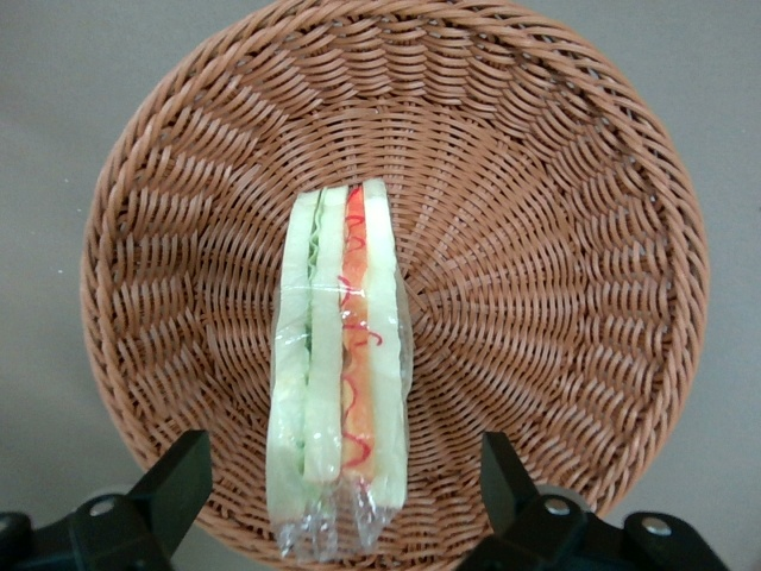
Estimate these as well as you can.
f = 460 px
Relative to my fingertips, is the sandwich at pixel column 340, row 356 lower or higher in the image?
The sandwich at pixel column 340, row 356 is higher in the image.
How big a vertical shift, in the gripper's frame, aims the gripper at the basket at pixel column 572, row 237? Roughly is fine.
I'd say 0.07 meters up.
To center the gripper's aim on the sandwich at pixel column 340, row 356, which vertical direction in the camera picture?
Head up to aim at the sandwich at pixel column 340, row 356.
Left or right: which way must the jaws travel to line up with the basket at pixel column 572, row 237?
Right.
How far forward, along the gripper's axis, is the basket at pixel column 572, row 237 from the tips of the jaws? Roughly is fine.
Roughly 0.10 meters ahead of the tips.
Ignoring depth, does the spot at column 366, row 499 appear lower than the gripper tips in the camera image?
Yes.
